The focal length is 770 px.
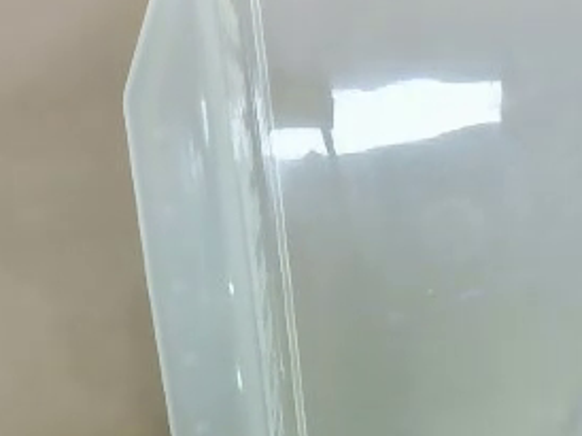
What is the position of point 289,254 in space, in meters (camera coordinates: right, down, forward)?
(0.000, 0.009, 0.184)

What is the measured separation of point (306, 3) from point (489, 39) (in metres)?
0.045

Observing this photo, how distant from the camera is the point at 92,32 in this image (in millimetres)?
185

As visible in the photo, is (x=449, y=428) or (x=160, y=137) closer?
(x=160, y=137)

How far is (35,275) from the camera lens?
0.193 m

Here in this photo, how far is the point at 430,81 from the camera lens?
0.180 metres

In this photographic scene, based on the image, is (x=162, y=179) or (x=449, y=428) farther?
(x=449, y=428)

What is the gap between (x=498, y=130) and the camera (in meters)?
0.183

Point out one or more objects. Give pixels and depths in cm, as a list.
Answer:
- basket wall (207, 328): 9.8 cm

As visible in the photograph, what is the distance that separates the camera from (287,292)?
0.185 meters

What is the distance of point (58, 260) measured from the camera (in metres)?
0.193

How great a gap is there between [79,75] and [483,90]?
9.9cm

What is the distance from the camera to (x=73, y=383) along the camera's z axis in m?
0.197

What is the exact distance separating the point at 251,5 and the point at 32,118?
0.204ft

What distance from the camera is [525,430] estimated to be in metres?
0.192

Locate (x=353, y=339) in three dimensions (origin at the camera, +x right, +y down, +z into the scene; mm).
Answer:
(16, 30, 187)
